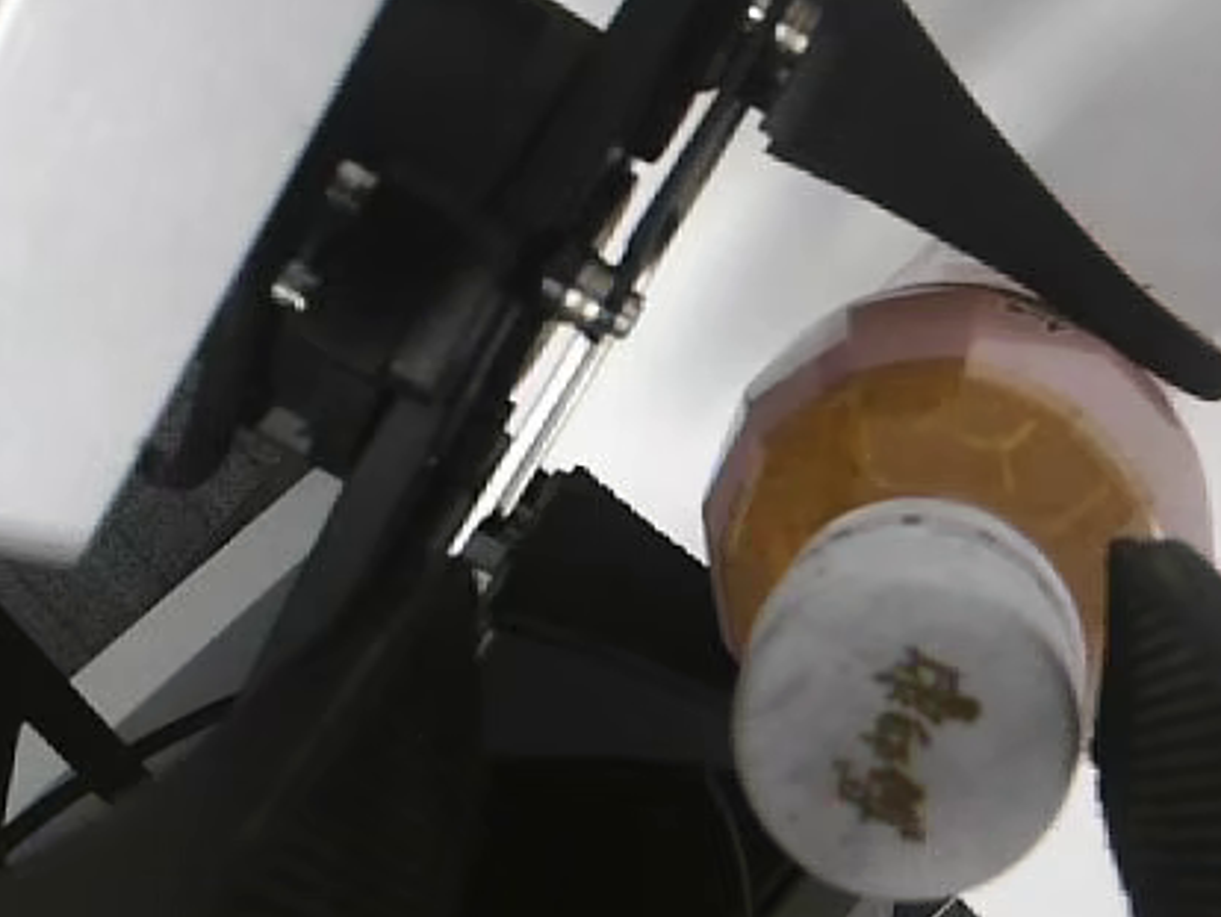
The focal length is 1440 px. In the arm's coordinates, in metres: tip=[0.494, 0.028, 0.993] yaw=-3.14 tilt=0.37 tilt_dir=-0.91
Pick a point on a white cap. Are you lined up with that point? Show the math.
White cap: at (912, 679)
Going straight down, the gripper lands at: (793, 654)
Error right in the image ≈ 0.010 m
Error up in the image ≈ -0.002 m
Image right, in the arm's axes = (cos(yaw), sin(yaw)) = (cos(-3.14), sin(-3.14)) = (-1.000, -0.002)
Image up, in the arm's axes = (-sin(yaw), cos(yaw)) = (0.002, -1.000)
Move = error right * image right + error up * image up = 0.010 * (-1.000, -0.002) + (-0.002) * (0.002, -1.000) = (-0.010, 0.002) m
Goal = tip + move = (0.494, 0.028) + (-0.010, 0.002) = (0.484, 0.030) m
Distance to move = sqrt((-0.010)^2 + 0.002^2) = 0.010 m
Lined up (within 0.02 m)? 0.010 < 0.02, so yes
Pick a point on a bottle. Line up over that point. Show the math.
Bottle: at (933, 473)
Going straight down, the gripper lands at: (793, 654)
Error right in the image ≈ 0.008 m
Error up in the image ≈ 0.007 m
Image right, in the arm's axes = (cos(yaw), sin(yaw)) = (cos(-3.14), sin(-3.14)) = (-1.000, -0.002)
Image up, in the arm's axes = (-sin(yaw), cos(yaw)) = (0.002, -1.000)
Move = error right * image right + error up * image up = 0.008 * (-1.000, -0.002) + 0.007 * (0.002, -1.000) = (-0.008, -0.007) m
Goal = tip + move = (0.494, 0.028) + (-0.008, -0.007) = (0.486, 0.021) m
Distance to move = sqrt((-0.008)^2 + (-0.007)^2) = 0.011 m
Already lined up (within 0.02 m)? 0.011 < 0.02, so yes
